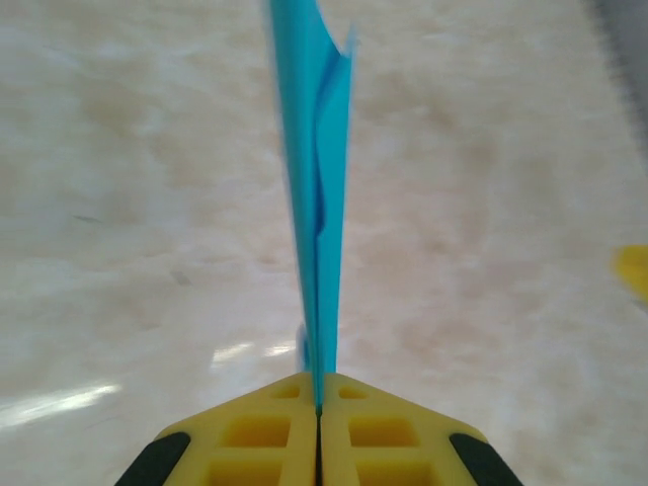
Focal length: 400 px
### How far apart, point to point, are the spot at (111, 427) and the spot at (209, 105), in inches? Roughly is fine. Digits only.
8

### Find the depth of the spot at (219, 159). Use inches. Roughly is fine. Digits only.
11

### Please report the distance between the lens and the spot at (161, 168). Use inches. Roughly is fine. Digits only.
10

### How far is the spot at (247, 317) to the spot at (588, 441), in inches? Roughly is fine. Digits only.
13

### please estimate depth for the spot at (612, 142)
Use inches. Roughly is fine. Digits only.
19

